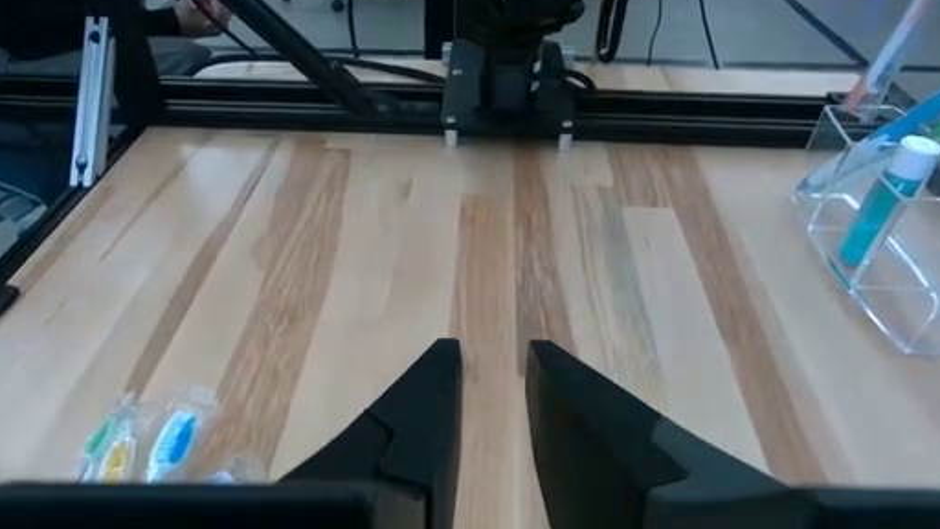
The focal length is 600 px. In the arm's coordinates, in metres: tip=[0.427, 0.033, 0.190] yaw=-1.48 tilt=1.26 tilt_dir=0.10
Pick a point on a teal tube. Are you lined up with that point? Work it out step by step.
Teal tube: at (874, 204)
Spot straight below the gripper: below the image
Gap right in the image ≈ 0.287 m
Gap up in the image ≈ 0.271 m
Image right, in the arm's axes = (cos(yaw), sin(yaw)) = (cos(-1.48), sin(-1.48)) = (0.091, -0.996)
Image up, in the arm's axes = (-sin(yaw), cos(yaw)) = (0.996, 0.091)
Move = gap right · image right + gap up · image up = 0.287 · (0.091, -0.996) + 0.271 · (0.996, 0.091) = (0.296, -0.261) m
Target = tip + move = (0.427, 0.033) + (0.296, -0.261) = (0.723, -0.228) m
Length of the move = √(0.296² + (-0.261)²) = 0.395 m
Lined up (within 0.02 m)? 0.395 ≥ 0.02, so no
